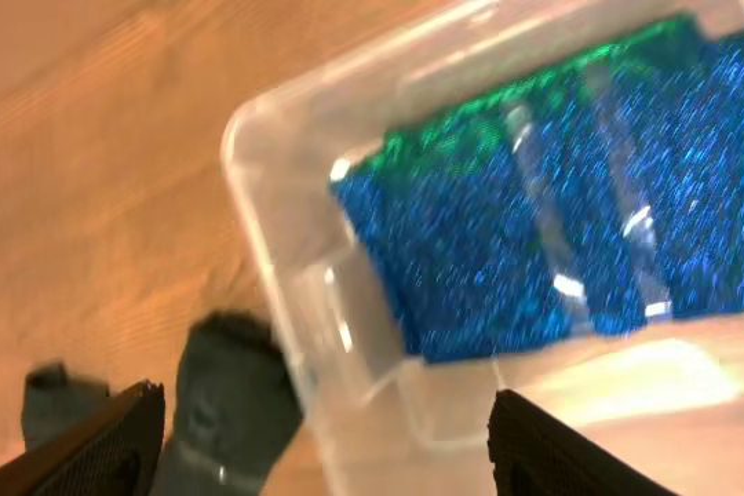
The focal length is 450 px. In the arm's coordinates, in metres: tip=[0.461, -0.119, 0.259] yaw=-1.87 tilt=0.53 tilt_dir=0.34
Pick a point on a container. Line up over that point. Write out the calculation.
Container: pixel (657, 390)
Going straight down, the gripper lands at: (427, 290)
Error right in the image ~ 0.148 m
Error up in the image ~ -0.066 m
Image right, in the arm's axes = (cos(yaw), sin(yaw)) = (cos(-1.87), sin(-1.87)) = (-0.295, -0.956)
Image up, in the arm's axes = (-sin(yaw), cos(yaw)) = (0.956, -0.295)
Move = error right * image right + error up * image up = 0.148 * (-0.295, -0.956) + (-0.066) * (0.956, -0.295) = (-0.107, -0.122) m
Goal = tip + move = (0.461, -0.119) + (-0.107, -0.122) = (0.354, -0.241) m
Length of the move = sqrt((-0.107)**2 + (-0.122)**2) = 0.162 m
Lined up already (within 0.02 m)? 0.162 >= 0.02, so no
